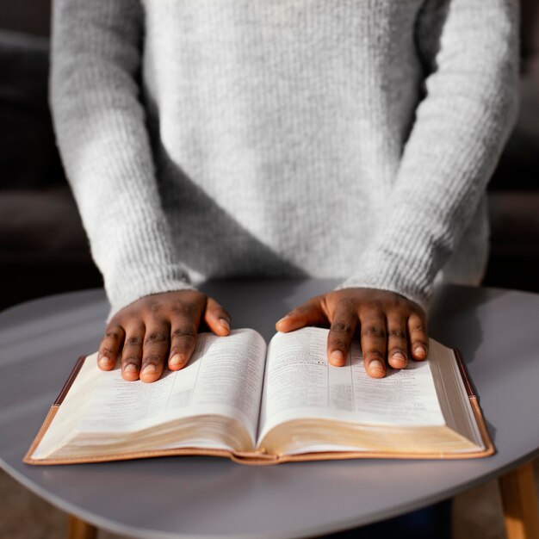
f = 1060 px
the open book len: 0.32 meters
